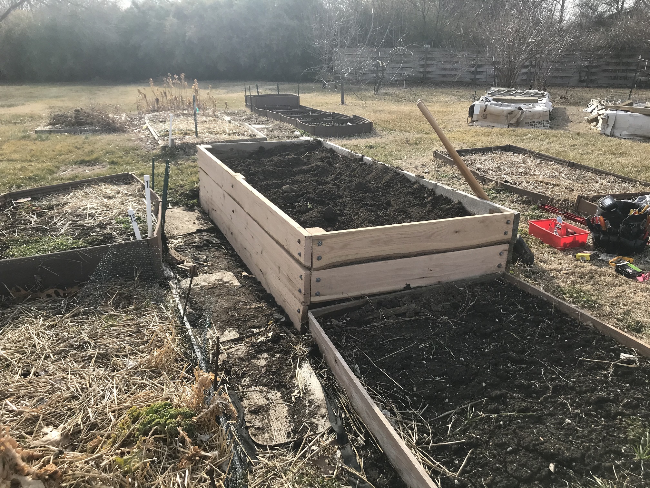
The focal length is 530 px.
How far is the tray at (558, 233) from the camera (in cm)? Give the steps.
Edge pixels: (528, 222), (585, 244)
Real span ≈ 45.4 cm
Span in the image = sqrt((585 - 528)^2 + (244 - 222)^2) = 61 px
Depth = focal length * real span / span in the image = 530 * 45.4 / 61 = 394.5 cm
